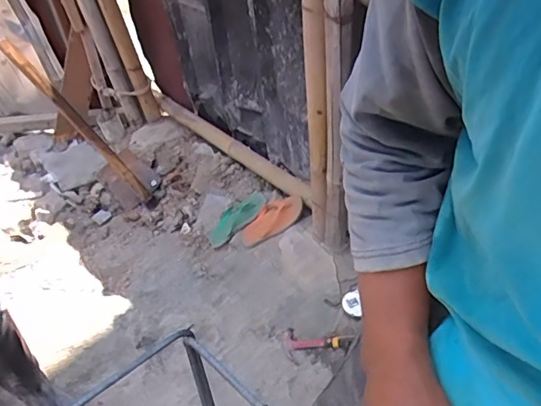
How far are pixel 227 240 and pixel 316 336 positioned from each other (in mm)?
404

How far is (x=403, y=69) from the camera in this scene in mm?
330

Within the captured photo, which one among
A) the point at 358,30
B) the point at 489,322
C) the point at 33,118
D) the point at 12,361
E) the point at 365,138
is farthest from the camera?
the point at 33,118

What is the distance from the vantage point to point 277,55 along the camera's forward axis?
4.222ft

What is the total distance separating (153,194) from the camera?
167.3 cm

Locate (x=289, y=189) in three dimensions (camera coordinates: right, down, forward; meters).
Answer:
(0.058, -0.042, 1.539)

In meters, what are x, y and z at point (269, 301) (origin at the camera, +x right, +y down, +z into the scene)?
(-0.002, 0.273, 1.399)

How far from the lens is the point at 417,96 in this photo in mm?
341

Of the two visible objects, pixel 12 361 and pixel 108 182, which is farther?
pixel 108 182

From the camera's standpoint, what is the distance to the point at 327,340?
1.278 m

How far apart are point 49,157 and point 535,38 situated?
189.8 cm

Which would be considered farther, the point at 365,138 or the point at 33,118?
the point at 33,118

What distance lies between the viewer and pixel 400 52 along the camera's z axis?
0.322 m

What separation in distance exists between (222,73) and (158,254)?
579mm

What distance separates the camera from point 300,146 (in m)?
1.417

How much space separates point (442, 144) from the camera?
0.383 metres

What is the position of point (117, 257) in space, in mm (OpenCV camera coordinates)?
(-467, 166, 1542)

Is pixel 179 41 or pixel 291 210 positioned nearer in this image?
pixel 291 210

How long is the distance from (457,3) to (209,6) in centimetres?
123.9

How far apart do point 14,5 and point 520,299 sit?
180.0 cm

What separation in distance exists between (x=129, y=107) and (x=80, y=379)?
39.25 inches

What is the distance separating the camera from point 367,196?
40.2cm

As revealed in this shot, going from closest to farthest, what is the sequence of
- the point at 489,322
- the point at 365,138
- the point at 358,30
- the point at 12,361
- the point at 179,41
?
the point at 489,322, the point at 365,138, the point at 358,30, the point at 12,361, the point at 179,41
